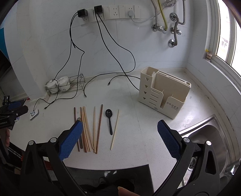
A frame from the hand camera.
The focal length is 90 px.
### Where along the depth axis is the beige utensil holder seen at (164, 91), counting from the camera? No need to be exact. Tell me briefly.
The camera is 376 mm from the beige utensil holder seen at (164, 91).

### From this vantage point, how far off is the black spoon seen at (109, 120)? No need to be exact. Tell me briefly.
About 397 mm.

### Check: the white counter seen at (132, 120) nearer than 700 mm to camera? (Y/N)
Y

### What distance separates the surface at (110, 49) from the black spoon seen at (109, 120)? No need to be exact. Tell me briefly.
419 mm or so.

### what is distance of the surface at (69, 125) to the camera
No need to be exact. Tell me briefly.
392 mm or so.

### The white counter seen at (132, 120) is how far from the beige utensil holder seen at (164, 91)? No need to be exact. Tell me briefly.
approx 189 mm

